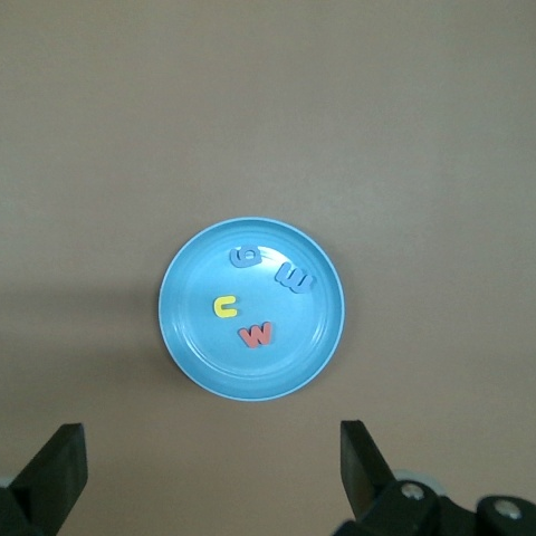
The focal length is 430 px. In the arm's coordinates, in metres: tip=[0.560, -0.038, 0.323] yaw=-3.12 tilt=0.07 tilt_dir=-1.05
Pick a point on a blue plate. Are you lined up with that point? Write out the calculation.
Blue plate: at (251, 304)
Spot straight below the gripper: (240, 308)
Gap right in the picture ≈ 0.013 m
Gap up in the picture ≈ 0.005 m
Picture right, in the arm's axes = (cos(yaw), sin(yaw)) = (cos(-3.12), sin(-3.12)) = (-1.000, -0.022)
Picture up, in the arm's axes = (-sin(yaw), cos(yaw)) = (0.022, -1.000)
Move = gap right × picture right + gap up × picture up = 0.013 × (-1.000, -0.022) + 0.005 × (0.022, -1.000) = (-0.013, -0.005) m
New position = tip + move = (0.560, -0.038) + (-0.013, -0.005) = (0.547, -0.043) m
Distance to move = √((-0.013)² + (-0.005)²) = 0.014 m
Lined up (within 0.02 m)? 0.014 < 0.02, so yes
